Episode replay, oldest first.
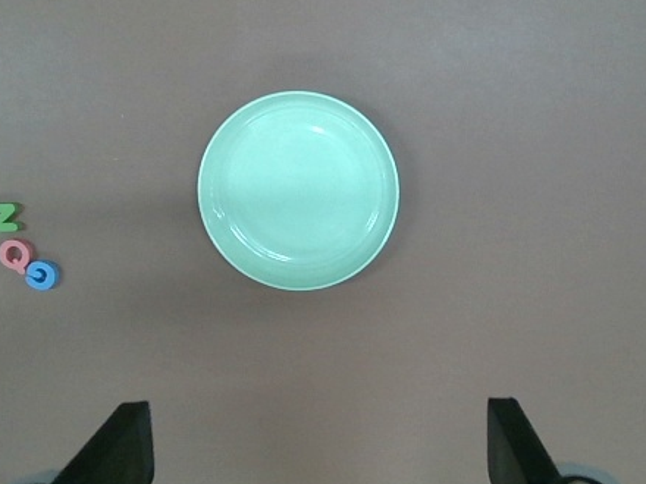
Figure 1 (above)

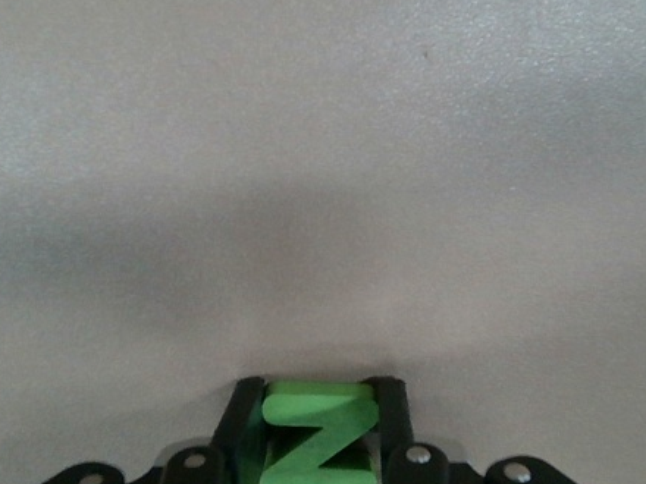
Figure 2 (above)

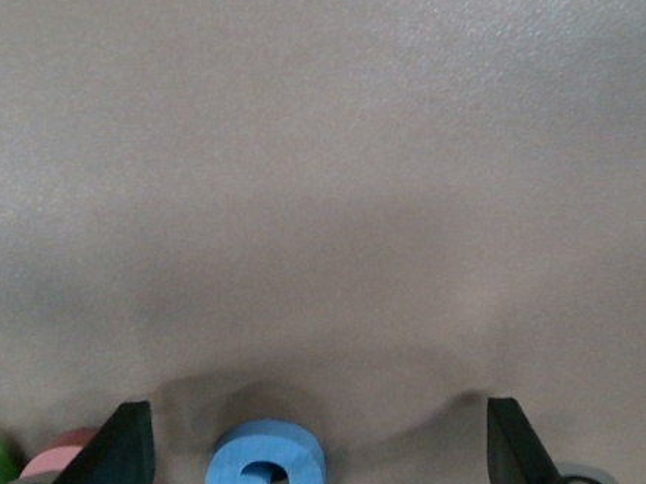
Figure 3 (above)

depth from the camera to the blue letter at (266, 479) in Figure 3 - 16 centimeters.
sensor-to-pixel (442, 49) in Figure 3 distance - 14 centimeters.
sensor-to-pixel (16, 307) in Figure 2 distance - 16 centimeters.
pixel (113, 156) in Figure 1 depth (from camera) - 59 centimeters.
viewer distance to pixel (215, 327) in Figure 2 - 16 centimeters.
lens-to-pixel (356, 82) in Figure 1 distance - 56 centimeters.
